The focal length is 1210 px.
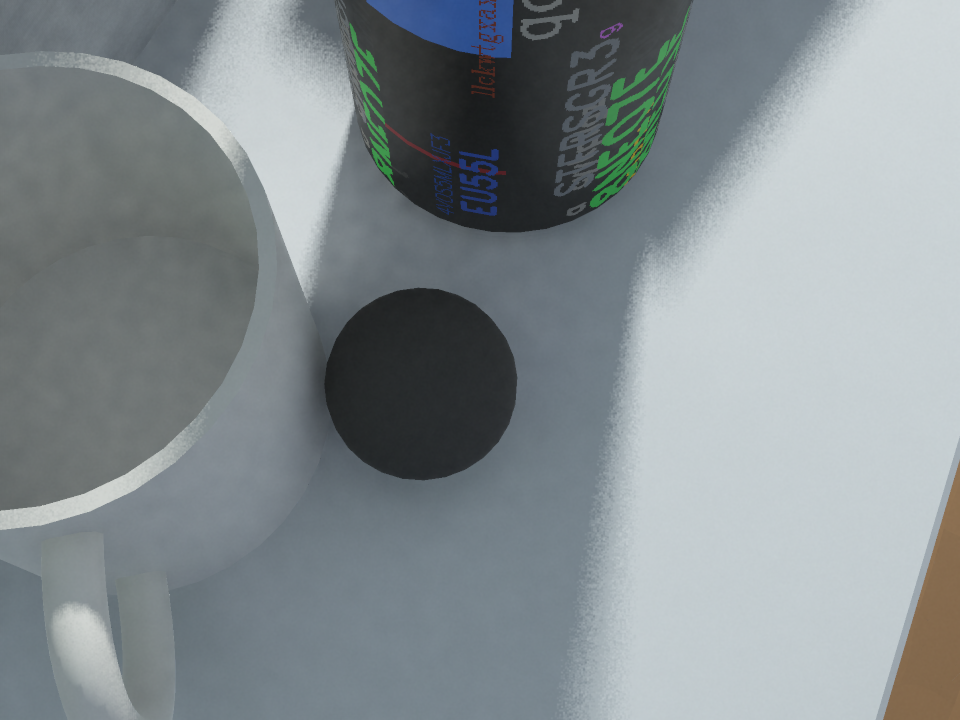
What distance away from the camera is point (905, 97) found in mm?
295

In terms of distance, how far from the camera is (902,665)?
1.088 metres

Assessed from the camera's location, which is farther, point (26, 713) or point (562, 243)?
point (562, 243)

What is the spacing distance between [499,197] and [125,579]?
0.110 metres

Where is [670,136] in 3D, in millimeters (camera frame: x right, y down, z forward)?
(46, -54, 291)

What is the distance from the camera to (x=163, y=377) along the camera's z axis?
26.8 cm

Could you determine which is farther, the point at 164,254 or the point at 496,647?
the point at 164,254

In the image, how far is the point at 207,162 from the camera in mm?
226

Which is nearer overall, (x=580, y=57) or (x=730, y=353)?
(x=580, y=57)

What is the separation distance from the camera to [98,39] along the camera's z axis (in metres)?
0.279

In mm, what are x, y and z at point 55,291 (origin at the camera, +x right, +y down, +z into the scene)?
(-96, -16, 274)

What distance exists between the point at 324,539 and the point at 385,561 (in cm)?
1.4

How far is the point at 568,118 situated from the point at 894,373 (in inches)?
3.94

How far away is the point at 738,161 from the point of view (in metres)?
0.289

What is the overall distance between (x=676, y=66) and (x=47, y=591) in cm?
19.2

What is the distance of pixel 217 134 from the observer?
0.207m

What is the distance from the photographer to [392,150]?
0.859 ft
